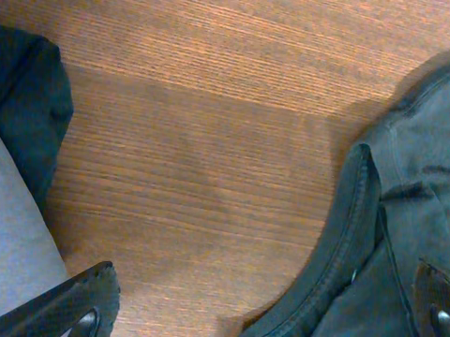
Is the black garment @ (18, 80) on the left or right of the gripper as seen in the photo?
Left.
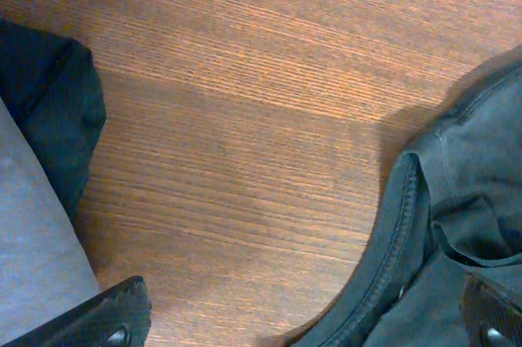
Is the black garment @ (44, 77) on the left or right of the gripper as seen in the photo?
Left.
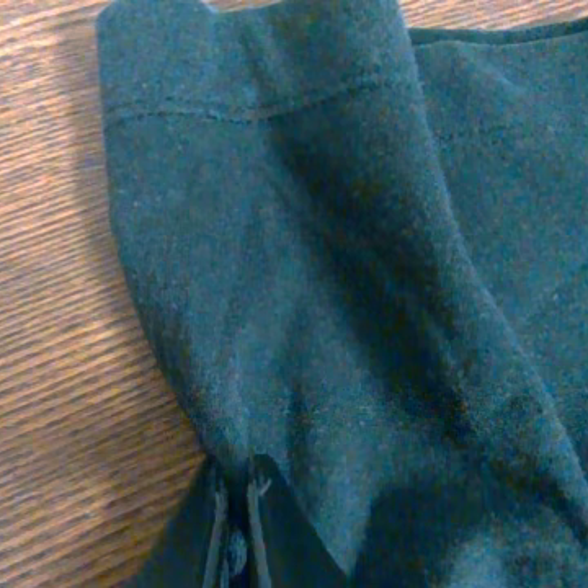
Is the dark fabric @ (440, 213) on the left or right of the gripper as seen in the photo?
Right.
